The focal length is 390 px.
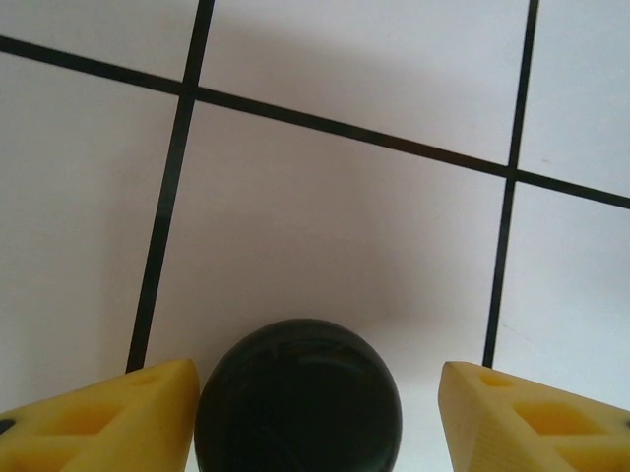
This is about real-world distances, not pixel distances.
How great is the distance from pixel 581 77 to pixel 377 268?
98mm

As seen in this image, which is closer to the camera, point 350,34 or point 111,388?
point 111,388

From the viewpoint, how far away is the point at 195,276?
0.100m

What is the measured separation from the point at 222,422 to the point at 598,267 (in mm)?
128

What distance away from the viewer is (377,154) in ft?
0.370

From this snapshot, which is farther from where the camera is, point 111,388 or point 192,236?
point 192,236

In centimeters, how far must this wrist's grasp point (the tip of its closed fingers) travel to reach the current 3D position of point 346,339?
1.2

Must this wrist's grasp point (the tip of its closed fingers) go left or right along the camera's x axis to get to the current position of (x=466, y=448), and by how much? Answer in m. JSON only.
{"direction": "right", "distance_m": 0.030}

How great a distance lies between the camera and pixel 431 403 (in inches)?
4.48

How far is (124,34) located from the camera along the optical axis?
9.8 centimetres

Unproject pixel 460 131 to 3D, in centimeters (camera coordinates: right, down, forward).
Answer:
(4.5, -3.3, 11.9)

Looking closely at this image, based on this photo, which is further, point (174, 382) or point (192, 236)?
point (192, 236)

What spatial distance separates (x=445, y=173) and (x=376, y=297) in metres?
0.043

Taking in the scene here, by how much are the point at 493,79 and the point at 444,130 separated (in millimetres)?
25

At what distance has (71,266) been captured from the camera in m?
0.094

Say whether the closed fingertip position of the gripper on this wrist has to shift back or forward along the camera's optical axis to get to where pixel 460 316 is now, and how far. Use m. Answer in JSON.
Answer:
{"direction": "forward", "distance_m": 0.023}

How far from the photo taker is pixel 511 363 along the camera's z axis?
121 millimetres

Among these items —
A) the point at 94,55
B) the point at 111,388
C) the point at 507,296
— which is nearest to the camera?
the point at 111,388

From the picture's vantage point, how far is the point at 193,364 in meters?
0.090

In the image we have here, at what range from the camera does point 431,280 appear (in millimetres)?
115

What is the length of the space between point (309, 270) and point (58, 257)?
6.2cm

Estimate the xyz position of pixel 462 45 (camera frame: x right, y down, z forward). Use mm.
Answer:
(46, -60, 120)

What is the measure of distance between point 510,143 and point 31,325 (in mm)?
143

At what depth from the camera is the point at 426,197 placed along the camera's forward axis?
0.380ft

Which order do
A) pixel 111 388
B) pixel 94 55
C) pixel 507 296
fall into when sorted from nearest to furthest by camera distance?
pixel 111 388, pixel 94 55, pixel 507 296

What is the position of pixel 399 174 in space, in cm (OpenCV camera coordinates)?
(2.5, -1.9, 11.4)

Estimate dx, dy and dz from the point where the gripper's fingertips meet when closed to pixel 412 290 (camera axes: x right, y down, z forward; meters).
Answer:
(0.028, -0.019, 0.020)
